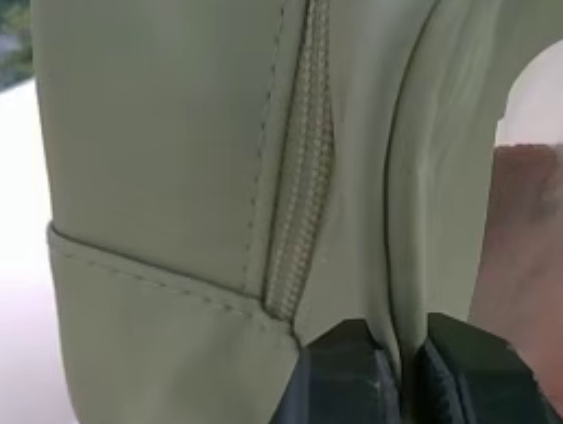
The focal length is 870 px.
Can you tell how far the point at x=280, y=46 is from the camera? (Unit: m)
Around 0.117 metres.
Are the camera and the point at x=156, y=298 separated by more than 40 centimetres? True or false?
False
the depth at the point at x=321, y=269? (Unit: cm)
Roughly 12.2 centimetres from the viewpoint.
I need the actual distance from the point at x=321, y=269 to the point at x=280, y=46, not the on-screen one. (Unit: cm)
Best guess: 3.1 centimetres.
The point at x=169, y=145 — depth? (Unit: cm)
Close to 13.5 centimetres.
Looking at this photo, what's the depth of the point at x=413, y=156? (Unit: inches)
Looks like 3.3 inches.
